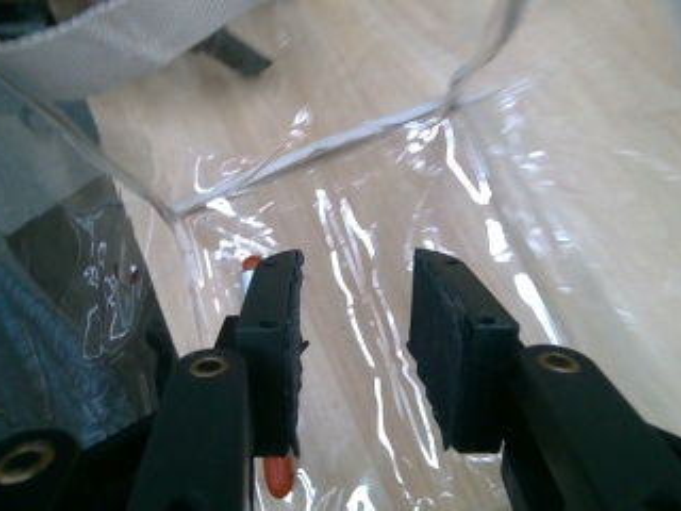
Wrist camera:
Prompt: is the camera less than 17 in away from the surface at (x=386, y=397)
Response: yep

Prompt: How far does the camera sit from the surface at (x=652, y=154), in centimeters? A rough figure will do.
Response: 29 cm

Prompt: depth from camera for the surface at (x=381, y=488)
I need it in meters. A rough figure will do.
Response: 0.26 m

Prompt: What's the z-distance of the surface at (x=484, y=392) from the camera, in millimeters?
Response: 80 mm

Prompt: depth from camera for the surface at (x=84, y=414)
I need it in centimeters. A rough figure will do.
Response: 29 cm

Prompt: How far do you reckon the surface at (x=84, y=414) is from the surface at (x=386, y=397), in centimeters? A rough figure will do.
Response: 20 cm

